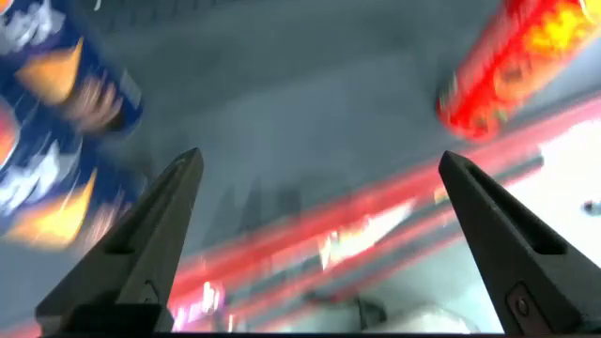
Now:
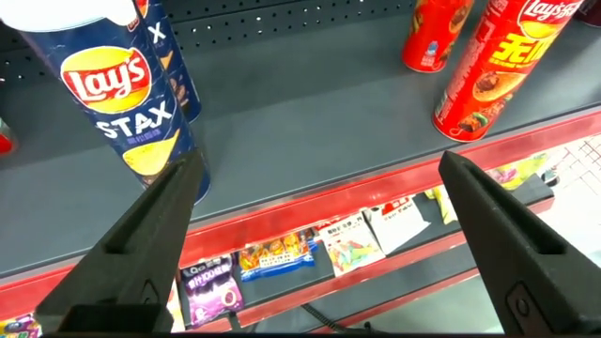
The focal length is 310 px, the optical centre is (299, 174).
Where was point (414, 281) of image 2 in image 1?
[401, 251]
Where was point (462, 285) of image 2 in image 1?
[449, 249]
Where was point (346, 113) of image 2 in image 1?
[330, 105]
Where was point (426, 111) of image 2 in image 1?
[429, 98]
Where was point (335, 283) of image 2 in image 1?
[323, 273]
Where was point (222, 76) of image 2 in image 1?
[169, 61]
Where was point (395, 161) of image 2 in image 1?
[395, 169]
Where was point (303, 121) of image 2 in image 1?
[278, 120]
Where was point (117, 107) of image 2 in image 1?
out of view
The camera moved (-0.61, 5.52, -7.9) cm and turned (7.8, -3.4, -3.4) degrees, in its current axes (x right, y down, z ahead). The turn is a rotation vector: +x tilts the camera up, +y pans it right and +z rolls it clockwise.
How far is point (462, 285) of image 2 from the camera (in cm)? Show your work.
Same point in image 1: (449, 249)
Lens distortion: small
Corrected for the turn = (449, 249) rotated by (-7.8, 3.4, 3.4) degrees = (474, 309)
Parallax in y = 309 - 285 = 24 px
Pixels from centre = 309 - 174 = 135 px
Depth = (focal length · move down - pixels from centre · move ahead) / parallax = (310 · 5.52 - 135 · (-7.9)) / 24 = (1711.2 - (-1066.5)) / 24 = 2777.7 / 24 = 115.7 cm
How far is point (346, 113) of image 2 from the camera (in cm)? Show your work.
Same point in image 1: (330, 105)
Lens distortion: small
Corrected for the turn = (330, 105) rotated by (-7.8, 3.4, 3.4) degrees = (351, 150)
Parallax in y = 150 - 113 = 37 px
Pixels from centre = 150 - 174 = -24 px
Depth = (focal length · move down - pixels from centre · move ahead) / parallax = (310 · 5.52 - (-24) · (-7.9)) / 37 = (1711.2 - 189.6) / 37 = 1521.6 / 37 = 41.1 cm
